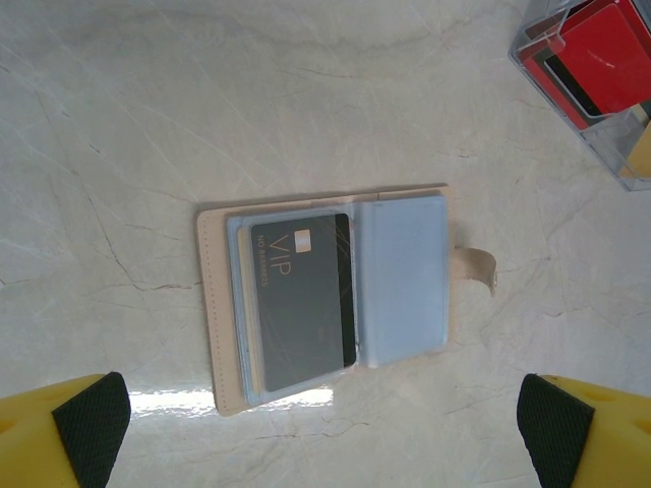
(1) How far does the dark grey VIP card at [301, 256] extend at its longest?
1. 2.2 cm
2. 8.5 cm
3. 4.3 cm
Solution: 2.
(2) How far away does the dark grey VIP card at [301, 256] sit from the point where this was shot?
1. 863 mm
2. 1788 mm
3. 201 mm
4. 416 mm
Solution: 3.
